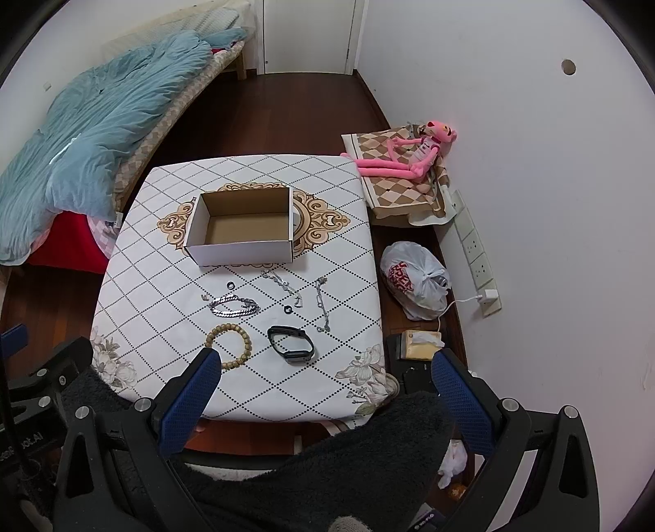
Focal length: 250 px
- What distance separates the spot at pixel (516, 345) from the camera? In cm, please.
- 51.4 centimeters
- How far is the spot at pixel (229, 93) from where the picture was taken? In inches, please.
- 61.7 inches
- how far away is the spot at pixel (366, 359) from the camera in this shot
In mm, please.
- 375 millimeters
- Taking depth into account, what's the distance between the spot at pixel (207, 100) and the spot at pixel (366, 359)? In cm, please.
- 218.7 centimeters
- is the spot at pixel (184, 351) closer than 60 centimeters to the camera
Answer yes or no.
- yes
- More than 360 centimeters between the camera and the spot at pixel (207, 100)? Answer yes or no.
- no
